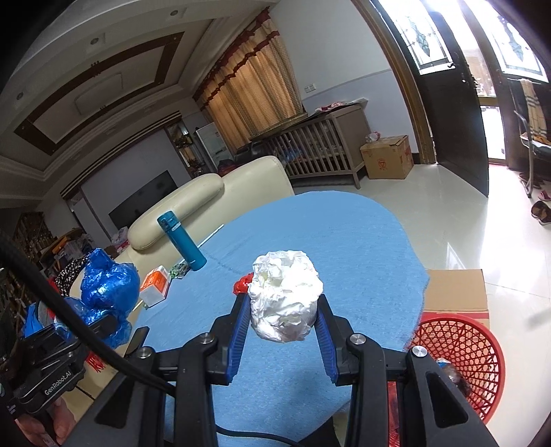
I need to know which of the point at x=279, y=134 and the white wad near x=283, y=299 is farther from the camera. the point at x=279, y=134
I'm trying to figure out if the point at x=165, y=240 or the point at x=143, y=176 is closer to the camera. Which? the point at x=165, y=240
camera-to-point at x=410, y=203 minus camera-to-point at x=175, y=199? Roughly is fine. 62 cm
